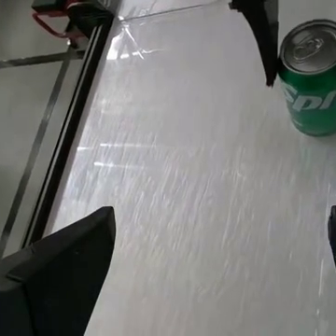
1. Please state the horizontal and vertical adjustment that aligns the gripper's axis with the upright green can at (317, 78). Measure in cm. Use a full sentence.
To point right at the upright green can at (317, 78), I need to shift 8.8 cm to the right and 4.2 cm up.
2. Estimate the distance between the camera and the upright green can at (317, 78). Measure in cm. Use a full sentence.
The depth of the upright green can at (317, 78) is 24.6 cm.
